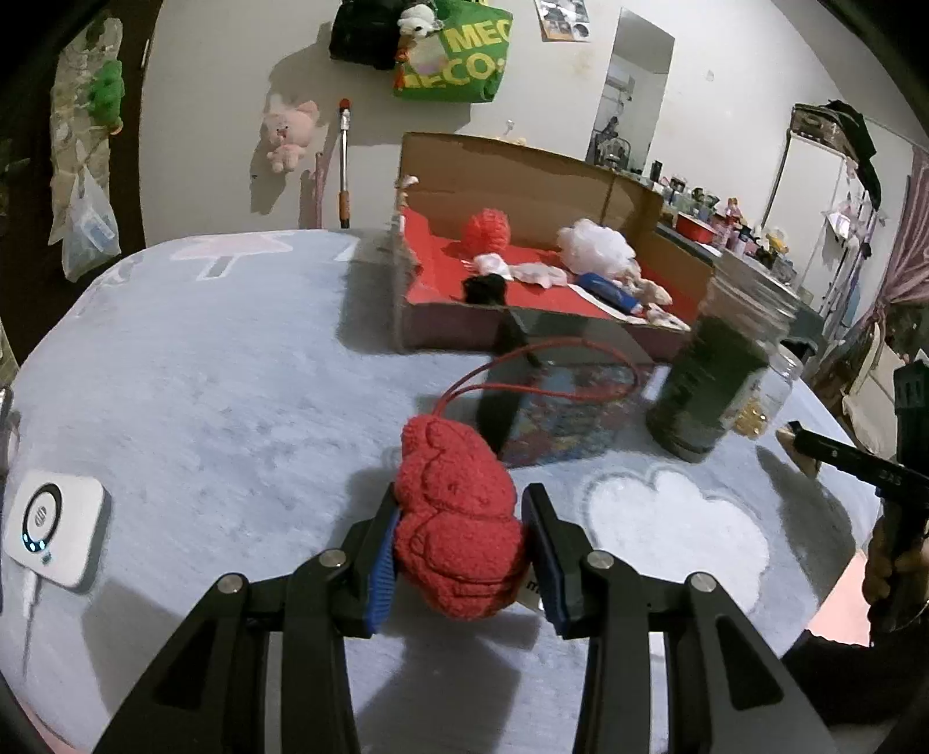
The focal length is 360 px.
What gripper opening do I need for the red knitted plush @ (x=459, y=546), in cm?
3.3 cm.
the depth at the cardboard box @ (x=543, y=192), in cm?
39.4 cm.
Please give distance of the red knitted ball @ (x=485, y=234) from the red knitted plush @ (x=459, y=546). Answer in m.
0.335 m.
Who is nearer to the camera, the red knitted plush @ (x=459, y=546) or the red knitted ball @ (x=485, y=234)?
The red knitted plush.
